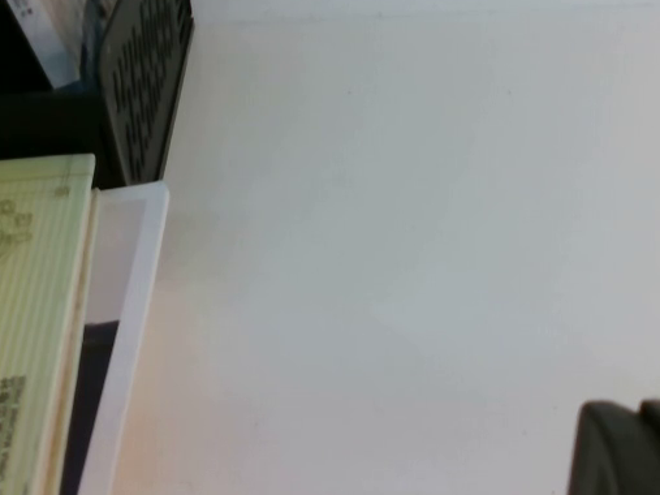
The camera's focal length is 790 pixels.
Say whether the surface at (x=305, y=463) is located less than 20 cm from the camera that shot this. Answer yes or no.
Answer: no
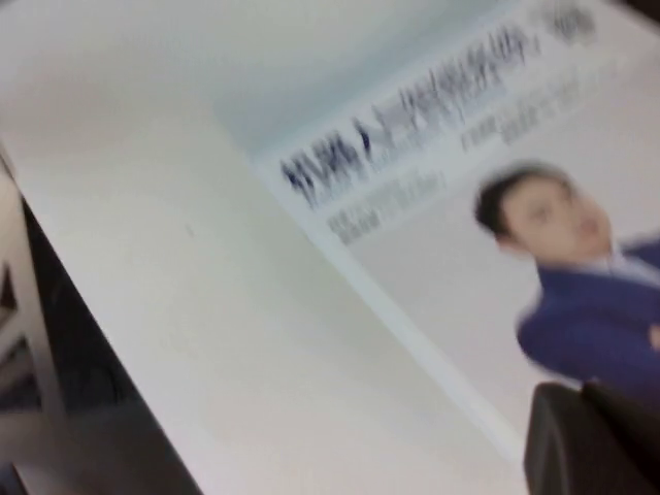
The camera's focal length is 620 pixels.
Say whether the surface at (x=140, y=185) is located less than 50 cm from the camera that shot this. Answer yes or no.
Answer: yes
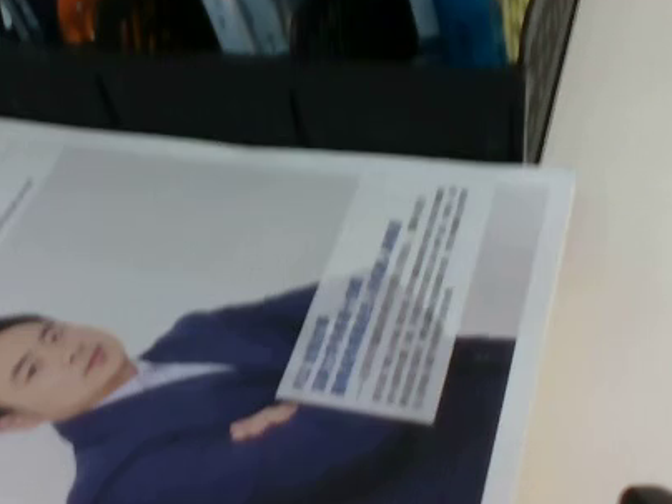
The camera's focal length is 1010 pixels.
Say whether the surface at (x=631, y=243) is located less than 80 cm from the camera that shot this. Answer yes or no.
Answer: yes
